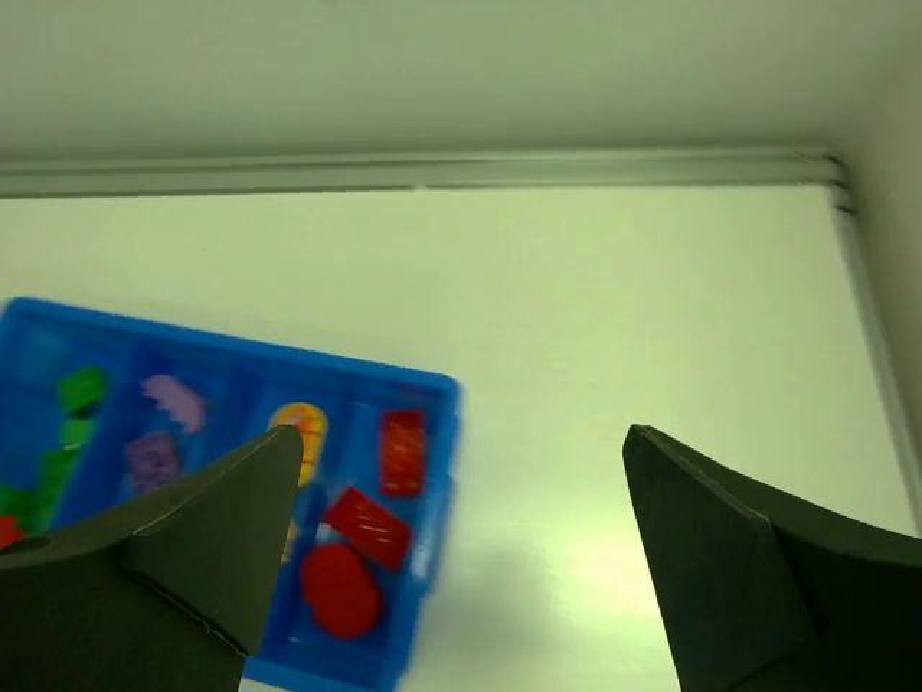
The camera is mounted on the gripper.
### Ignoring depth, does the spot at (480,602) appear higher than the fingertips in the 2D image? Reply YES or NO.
NO.

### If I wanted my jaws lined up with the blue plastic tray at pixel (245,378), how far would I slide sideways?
Left by 0.168 m.

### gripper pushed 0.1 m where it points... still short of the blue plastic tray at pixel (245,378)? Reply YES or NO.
YES.

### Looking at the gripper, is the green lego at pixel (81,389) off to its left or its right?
Left.

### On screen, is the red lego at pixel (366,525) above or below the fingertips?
Below.

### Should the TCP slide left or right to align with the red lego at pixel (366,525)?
Left.

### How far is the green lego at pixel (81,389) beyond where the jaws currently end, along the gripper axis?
0.191 m.

